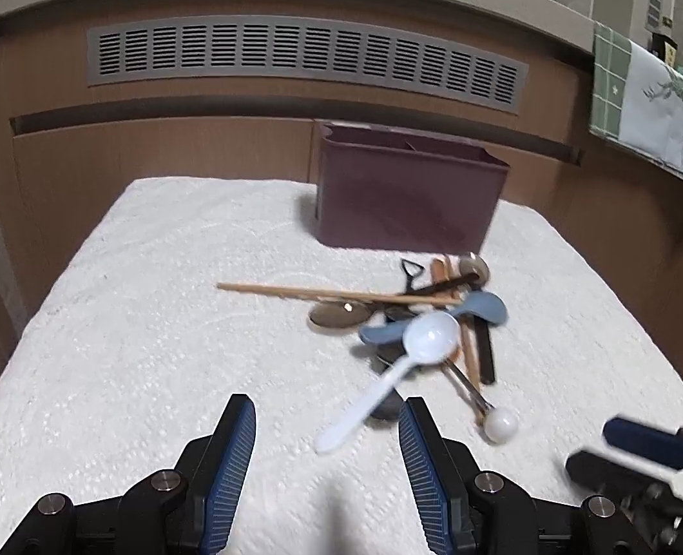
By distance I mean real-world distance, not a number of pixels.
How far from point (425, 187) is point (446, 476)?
0.313m

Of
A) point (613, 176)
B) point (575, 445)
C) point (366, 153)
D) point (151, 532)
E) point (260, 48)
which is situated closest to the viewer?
point (151, 532)

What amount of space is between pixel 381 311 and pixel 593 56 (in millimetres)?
534

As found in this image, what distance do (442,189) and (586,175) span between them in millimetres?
398

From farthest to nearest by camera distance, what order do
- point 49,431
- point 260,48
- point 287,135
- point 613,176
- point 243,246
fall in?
point 613,176 > point 287,135 > point 260,48 > point 243,246 > point 49,431

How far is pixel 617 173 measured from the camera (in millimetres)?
573

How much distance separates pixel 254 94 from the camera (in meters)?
0.448

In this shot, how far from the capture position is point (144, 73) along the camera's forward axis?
404mm

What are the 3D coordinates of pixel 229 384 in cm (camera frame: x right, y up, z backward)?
(-6.9, -6.6, -23.1)

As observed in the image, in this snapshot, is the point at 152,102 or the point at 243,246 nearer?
the point at 243,246

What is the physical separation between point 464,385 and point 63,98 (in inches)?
22.30

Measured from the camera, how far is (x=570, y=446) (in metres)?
0.216

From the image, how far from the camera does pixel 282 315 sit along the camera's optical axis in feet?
0.957

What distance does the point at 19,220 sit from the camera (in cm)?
46.4

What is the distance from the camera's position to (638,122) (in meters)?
0.484

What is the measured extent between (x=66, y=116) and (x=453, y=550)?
1.947 feet

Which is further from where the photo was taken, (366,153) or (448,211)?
(448,211)

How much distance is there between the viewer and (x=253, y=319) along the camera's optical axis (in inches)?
11.19

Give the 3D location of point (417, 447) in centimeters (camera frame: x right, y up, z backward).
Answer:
(2.0, -4.5, -9.7)

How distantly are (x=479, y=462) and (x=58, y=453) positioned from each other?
243mm

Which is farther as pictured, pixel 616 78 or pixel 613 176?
pixel 613 176

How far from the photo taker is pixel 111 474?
0.536 feet

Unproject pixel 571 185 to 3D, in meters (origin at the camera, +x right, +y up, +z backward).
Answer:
(0.387, 0.160, -0.576)
